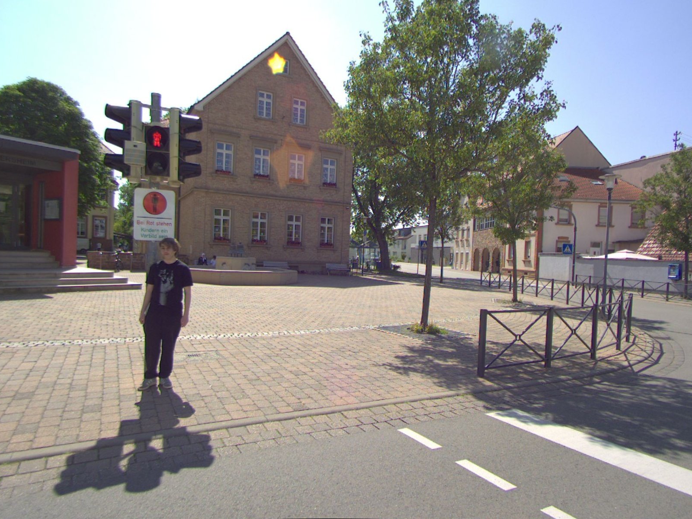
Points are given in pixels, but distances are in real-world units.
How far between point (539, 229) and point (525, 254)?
3.14 metres

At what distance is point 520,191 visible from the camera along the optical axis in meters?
16.8

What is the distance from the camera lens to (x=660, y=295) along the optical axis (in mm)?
22516

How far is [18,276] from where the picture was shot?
38.1ft

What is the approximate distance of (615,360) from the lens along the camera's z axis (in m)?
7.60

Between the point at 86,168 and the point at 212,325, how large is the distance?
3251cm

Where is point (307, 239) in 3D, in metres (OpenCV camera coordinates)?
(-2.74, -1.36, 30.06)

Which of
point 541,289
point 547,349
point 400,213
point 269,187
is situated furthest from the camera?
point 400,213

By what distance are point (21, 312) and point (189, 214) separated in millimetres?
19016

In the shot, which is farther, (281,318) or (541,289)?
(541,289)

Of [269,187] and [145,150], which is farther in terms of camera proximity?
[269,187]

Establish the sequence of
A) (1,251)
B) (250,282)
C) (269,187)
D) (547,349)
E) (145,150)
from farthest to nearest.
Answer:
1. (269,187)
2. (250,282)
3. (1,251)
4. (547,349)
5. (145,150)

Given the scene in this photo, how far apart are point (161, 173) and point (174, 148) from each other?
0.38 metres

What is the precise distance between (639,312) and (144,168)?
16.8 m

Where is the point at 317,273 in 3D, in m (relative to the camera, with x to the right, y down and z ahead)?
(-1.84, 0.85, 26.95)

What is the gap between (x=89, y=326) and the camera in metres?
7.64

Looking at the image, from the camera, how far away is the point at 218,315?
31.9ft

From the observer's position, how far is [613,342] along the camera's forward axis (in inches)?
350

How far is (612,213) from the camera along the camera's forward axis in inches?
1538

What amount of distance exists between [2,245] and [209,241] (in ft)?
40.6

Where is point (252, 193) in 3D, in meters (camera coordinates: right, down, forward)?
(-6.16, -4.21, 27.88)

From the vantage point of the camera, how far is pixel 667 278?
25821 millimetres

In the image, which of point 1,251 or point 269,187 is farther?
point 269,187
